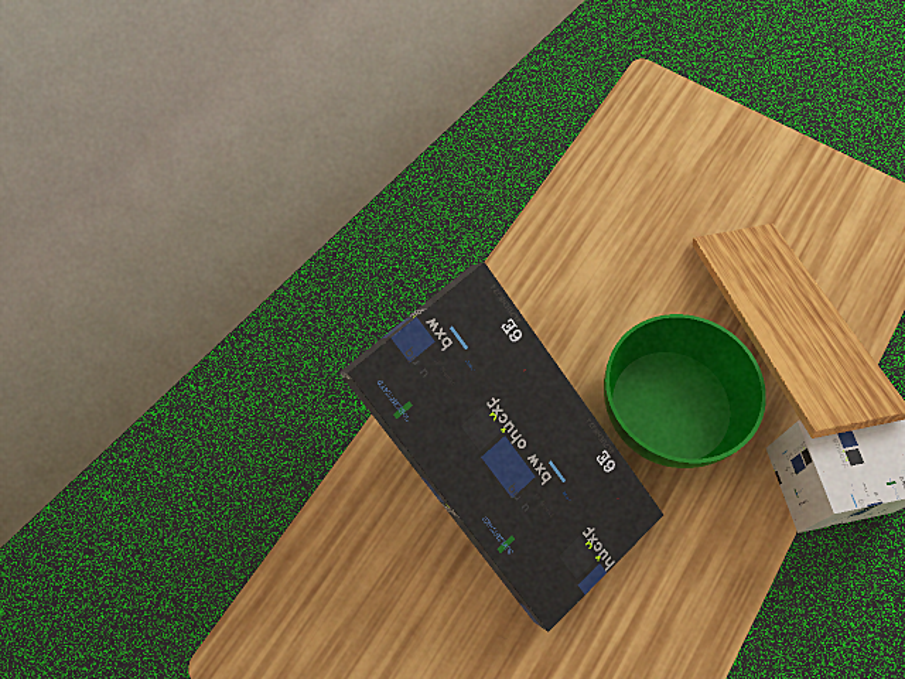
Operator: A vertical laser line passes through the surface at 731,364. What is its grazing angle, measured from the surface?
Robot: 14 degrees
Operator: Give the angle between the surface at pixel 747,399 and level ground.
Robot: 77 degrees
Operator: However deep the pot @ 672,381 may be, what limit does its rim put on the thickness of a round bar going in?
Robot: 4.4 inches
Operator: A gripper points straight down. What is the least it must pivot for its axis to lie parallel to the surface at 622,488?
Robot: 59 degrees
